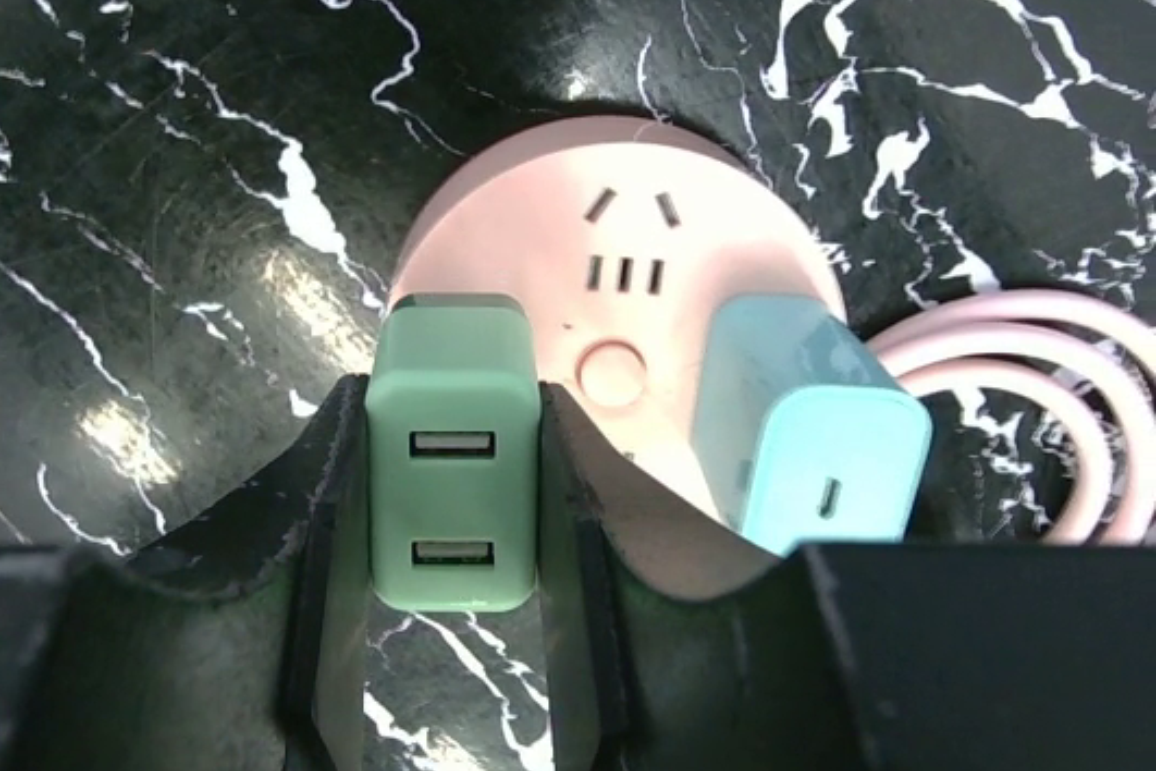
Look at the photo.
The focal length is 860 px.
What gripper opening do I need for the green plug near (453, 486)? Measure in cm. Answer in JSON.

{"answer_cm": 2.1}

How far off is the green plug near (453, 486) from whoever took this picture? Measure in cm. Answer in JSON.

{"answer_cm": 12.2}

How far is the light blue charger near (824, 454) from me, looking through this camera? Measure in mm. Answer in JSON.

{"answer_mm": 141}

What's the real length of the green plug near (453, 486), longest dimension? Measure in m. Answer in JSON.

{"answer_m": 0.049}

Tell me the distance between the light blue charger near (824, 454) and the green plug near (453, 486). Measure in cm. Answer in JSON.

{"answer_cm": 6.4}

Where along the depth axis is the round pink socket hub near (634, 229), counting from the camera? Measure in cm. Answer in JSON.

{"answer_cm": 17.3}

